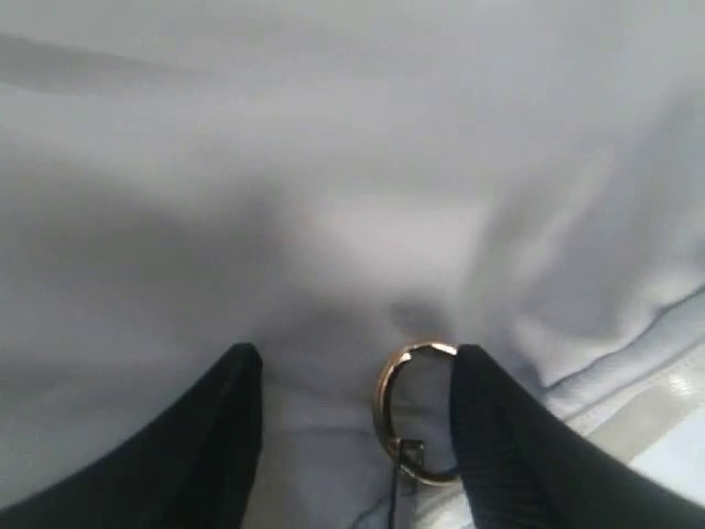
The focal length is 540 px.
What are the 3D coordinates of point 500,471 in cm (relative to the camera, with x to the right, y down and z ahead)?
(2.4, 3.7, 8.8)

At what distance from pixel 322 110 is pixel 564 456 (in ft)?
0.301

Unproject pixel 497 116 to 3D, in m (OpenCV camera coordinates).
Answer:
(0.039, -0.033, 0.146)

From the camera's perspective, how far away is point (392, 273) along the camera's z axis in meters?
0.136

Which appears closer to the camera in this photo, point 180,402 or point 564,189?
point 180,402

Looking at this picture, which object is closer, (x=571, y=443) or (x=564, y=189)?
(x=571, y=443)

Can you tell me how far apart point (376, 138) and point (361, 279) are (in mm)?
36

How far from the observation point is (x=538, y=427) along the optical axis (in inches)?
3.30

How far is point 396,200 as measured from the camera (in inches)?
5.41

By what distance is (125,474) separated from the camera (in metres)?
0.070

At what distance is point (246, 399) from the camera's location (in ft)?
0.335

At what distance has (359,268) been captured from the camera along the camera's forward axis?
0.440 ft

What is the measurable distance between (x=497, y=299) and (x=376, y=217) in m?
0.041

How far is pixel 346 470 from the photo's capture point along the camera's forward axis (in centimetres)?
13.5

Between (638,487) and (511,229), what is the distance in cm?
8.5

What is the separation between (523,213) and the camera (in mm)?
147

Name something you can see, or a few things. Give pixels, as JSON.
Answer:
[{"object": "metal pull ring", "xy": [410, 413]}]
